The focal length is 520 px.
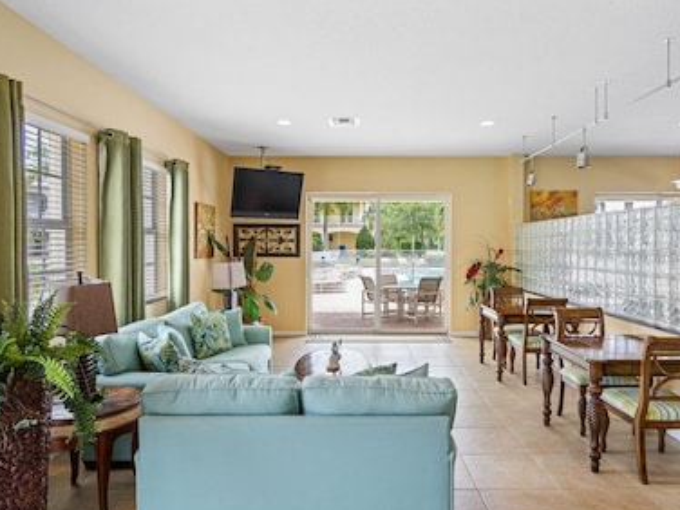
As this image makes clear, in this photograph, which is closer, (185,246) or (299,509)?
(299,509)

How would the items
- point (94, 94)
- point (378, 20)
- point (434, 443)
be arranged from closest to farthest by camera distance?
point (434, 443) < point (378, 20) < point (94, 94)

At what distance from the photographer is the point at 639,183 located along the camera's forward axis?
7.57 metres

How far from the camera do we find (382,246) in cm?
792

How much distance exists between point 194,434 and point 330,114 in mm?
3799

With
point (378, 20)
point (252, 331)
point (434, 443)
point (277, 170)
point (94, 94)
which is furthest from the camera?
point (277, 170)

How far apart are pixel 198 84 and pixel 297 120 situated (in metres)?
1.34

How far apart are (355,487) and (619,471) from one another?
6.89 ft

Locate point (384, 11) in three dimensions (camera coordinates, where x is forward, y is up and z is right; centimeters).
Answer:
(295, 139, 26)

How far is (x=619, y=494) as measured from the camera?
9.68ft

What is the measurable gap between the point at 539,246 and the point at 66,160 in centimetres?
543

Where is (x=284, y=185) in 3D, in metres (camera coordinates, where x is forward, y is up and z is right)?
(7.13, 0.95, -0.74)

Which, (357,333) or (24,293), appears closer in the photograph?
(24,293)

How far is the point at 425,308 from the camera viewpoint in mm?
7887

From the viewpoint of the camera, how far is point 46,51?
3.47 metres

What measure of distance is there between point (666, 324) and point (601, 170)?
173 inches

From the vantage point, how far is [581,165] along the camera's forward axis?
505 cm

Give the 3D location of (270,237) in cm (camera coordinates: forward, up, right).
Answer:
(789, 26, -103)

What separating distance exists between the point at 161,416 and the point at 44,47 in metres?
2.65

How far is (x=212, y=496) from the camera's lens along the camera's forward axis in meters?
2.17

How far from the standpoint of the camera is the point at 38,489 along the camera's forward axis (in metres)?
2.03

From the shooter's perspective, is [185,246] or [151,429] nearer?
[151,429]

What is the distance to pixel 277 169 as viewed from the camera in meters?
7.07
